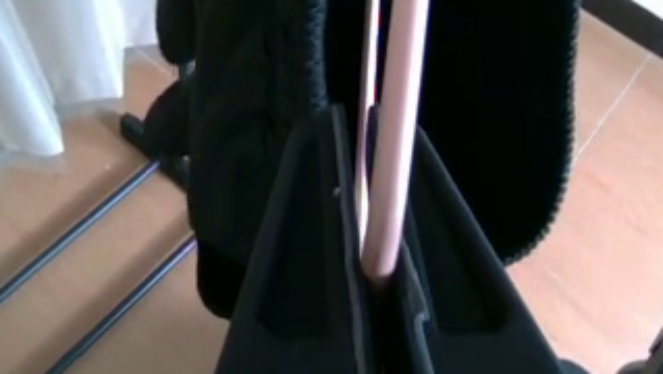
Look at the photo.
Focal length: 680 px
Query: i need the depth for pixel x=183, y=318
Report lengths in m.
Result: 1.102 metres, roughly.
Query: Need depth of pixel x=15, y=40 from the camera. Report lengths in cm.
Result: It's about 93.9 centimetres away.
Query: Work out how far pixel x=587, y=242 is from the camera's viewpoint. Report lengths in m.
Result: Approximately 1.257 metres.
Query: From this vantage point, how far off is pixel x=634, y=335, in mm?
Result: Pixel x=634, y=335 sits about 1181 millimetres away.
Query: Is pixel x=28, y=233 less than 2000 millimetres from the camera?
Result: Yes.
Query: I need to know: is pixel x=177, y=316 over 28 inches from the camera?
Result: Yes.
